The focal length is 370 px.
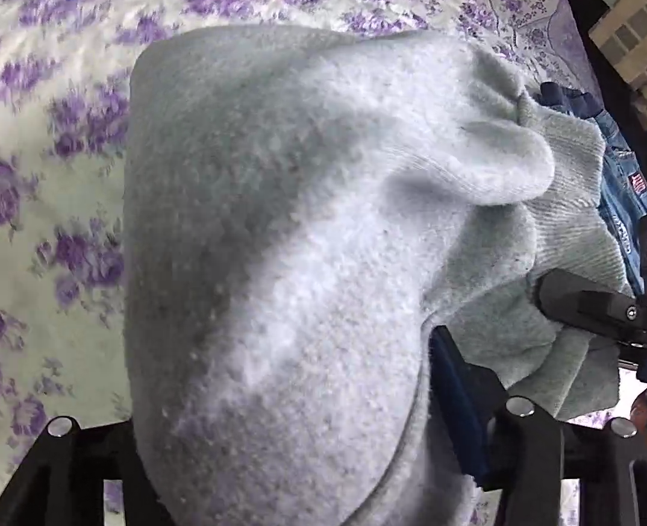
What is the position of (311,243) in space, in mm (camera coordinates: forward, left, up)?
(71, 2, 4)

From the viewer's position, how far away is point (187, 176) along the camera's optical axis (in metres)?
0.076

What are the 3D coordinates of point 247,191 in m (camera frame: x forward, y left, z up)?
(0.073, 0.015, 0.014)

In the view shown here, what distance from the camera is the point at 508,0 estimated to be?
0.478m

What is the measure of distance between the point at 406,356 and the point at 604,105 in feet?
2.468

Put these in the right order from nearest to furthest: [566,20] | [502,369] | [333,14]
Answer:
[502,369], [333,14], [566,20]

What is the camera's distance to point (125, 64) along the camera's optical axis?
20.2 cm

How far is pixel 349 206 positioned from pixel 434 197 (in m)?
0.028

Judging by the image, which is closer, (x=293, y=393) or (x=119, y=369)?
(x=293, y=393)

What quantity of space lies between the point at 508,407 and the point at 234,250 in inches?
2.68

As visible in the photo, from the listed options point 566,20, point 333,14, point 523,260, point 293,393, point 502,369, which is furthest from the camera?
point 566,20

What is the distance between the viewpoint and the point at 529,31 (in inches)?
19.36

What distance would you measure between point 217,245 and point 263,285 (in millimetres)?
13

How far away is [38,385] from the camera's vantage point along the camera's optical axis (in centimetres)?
12.7

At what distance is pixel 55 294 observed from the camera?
0.145 m

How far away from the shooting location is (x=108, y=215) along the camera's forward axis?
16.8 cm

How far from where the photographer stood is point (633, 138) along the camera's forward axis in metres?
0.492

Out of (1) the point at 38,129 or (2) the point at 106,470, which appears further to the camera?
(1) the point at 38,129

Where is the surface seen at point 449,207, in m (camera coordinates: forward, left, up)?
(0.096, -0.034, 0.015)

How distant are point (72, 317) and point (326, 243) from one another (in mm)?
143

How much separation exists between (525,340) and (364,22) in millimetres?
335

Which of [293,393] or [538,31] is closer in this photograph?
[293,393]

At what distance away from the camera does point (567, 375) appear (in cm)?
11.9
